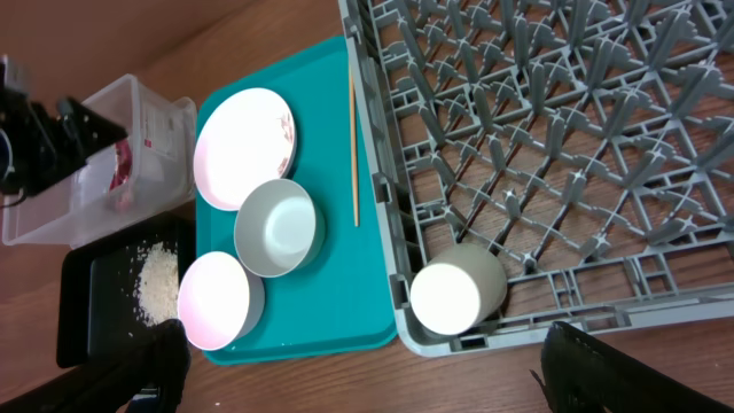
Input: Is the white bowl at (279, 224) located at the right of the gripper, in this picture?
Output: no
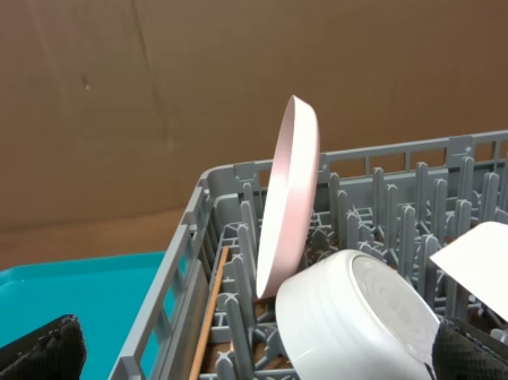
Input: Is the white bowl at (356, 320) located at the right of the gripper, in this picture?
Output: yes
